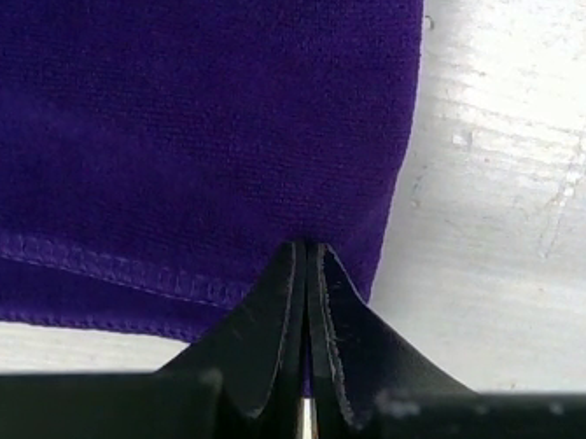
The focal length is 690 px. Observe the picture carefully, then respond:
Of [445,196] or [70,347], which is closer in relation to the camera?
[445,196]

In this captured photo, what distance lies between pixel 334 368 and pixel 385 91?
82mm

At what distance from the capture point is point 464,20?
161 millimetres

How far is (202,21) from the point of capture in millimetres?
147

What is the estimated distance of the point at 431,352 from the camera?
0.204 m

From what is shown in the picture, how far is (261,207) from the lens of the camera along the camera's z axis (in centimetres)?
16.4

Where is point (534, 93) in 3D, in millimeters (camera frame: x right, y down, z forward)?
(60, -31, 167)

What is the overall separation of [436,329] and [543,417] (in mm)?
171

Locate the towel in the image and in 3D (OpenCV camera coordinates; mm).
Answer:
(88, 9), at (-45, -46, 149)

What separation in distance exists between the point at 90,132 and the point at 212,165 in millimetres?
30

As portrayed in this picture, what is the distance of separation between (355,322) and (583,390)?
136mm

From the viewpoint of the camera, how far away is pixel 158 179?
0.541ft

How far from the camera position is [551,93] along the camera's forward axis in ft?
0.547

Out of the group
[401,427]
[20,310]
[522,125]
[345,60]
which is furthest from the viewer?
[20,310]

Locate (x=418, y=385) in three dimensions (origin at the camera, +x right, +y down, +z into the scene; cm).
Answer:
(0.6, 0.8, 3.4)

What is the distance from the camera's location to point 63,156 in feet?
0.541

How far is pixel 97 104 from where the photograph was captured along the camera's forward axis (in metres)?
0.158

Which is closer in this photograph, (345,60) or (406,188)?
(345,60)
